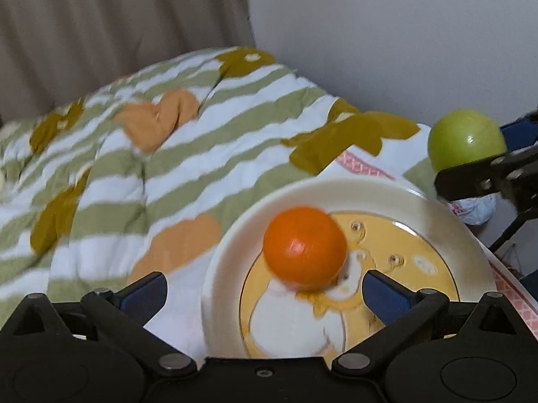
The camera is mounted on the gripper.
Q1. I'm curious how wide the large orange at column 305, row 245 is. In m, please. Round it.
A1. 0.06 m

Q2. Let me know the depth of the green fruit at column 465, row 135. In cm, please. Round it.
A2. 15 cm

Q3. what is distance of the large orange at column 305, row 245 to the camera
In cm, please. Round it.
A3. 19 cm

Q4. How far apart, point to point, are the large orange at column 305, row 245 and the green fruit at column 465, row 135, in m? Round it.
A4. 0.12 m

